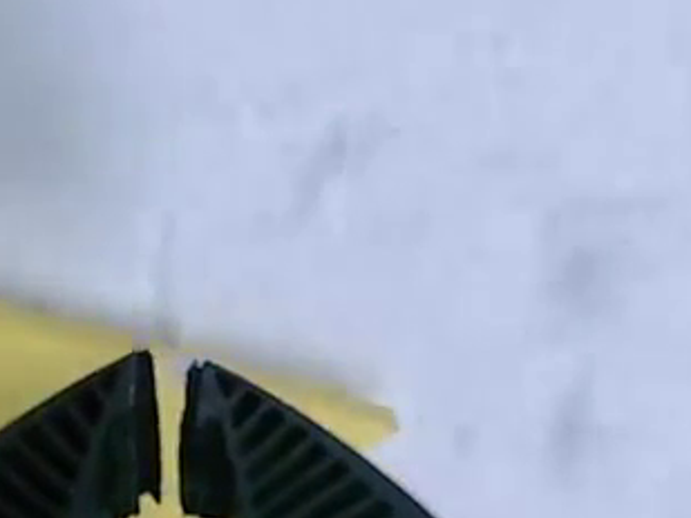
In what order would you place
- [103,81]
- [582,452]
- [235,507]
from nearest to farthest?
1. [235,507]
2. [103,81]
3. [582,452]

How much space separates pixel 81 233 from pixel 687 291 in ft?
0.321

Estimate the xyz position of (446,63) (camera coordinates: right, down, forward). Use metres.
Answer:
(0.015, -0.030, 0.158)

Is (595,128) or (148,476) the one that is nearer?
(148,476)

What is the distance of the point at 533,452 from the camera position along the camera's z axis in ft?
0.573

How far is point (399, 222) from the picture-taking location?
0.164 metres

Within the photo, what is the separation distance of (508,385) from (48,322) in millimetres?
76

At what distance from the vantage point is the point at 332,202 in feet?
0.532

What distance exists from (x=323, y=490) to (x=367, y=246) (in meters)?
0.065

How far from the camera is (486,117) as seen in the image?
160 mm

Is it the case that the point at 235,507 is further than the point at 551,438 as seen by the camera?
No

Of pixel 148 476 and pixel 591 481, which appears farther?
pixel 591 481

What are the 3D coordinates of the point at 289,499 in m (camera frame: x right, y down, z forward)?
(-0.006, 0.025, 0.104)

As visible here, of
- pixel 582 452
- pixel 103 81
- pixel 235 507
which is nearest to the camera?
pixel 235 507

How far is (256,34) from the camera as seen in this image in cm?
15.5

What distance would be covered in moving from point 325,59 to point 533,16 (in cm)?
3.2

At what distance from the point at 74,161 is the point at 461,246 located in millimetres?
64

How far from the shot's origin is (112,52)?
154 millimetres

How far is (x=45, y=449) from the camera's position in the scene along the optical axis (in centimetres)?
10.9

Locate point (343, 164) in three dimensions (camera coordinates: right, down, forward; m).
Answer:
(0.000, -0.015, 0.161)

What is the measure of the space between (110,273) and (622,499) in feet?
0.308

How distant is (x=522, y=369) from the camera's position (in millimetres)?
171

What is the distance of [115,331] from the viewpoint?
0.533 ft
